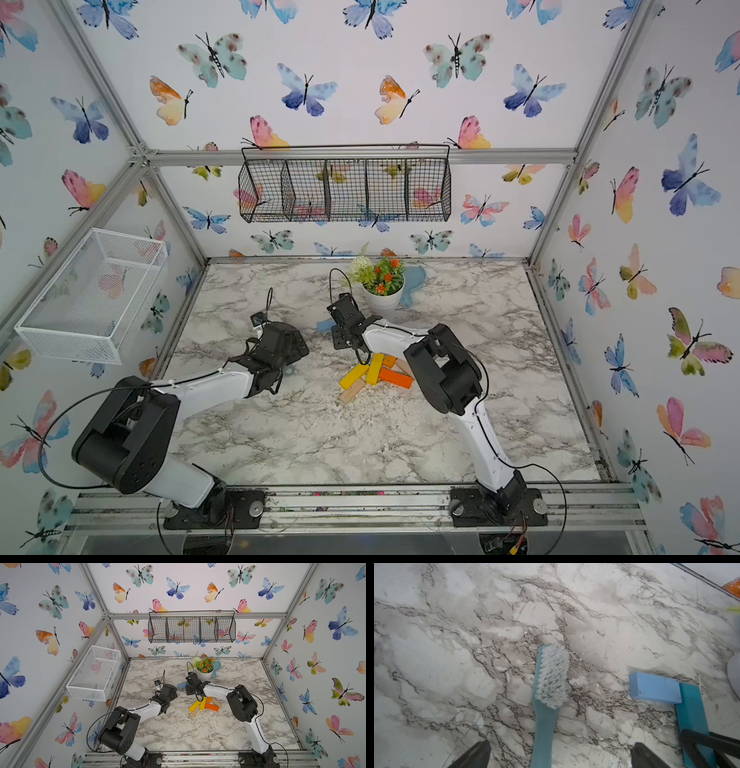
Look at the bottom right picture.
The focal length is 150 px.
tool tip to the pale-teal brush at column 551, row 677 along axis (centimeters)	7.4
